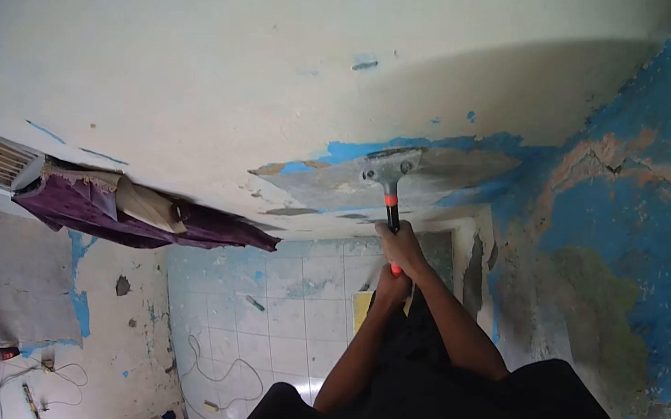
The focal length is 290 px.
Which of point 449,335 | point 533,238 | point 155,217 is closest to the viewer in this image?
point 449,335

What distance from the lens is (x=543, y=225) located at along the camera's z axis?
1.532ft

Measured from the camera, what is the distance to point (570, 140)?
1.105 ft

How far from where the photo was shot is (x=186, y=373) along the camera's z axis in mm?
2108

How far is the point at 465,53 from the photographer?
0.216m

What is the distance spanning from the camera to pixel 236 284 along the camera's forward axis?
2.108 metres

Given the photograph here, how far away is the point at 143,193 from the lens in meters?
0.565

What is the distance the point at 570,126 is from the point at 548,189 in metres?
0.176

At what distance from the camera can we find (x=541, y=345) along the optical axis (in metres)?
0.431

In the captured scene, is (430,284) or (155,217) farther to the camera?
(155,217)

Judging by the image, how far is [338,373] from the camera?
44.8cm

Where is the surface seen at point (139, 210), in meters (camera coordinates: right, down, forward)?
(-0.452, 0.001, 0.546)

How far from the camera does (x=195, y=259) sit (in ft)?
7.502

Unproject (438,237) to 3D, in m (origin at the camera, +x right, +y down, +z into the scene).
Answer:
(0.685, 0.185, 1.817)

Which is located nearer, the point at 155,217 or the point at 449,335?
the point at 449,335

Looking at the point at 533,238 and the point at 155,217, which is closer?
the point at 533,238

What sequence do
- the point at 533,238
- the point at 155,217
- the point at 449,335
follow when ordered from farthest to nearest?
the point at 155,217
the point at 533,238
the point at 449,335

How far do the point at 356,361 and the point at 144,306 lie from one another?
7.686ft

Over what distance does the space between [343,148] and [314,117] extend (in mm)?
109

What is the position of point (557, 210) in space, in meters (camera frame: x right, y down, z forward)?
(0.402, 0.001, 0.405)

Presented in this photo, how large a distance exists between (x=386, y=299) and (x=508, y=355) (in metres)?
0.473

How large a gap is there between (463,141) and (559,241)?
0.862 ft

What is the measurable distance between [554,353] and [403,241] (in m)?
0.385
